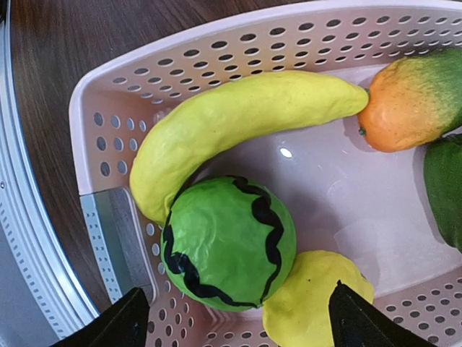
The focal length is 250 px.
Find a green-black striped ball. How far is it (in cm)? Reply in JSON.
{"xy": [227, 253], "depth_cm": 10.7}
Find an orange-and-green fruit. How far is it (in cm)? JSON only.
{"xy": [404, 108], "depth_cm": 11.5}
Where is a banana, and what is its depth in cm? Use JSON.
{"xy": [231, 126], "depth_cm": 11.2}
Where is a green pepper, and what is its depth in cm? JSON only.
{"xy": [443, 188], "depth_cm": 12.3}
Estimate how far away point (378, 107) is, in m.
0.123
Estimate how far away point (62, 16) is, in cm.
21.0
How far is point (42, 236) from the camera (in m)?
0.226
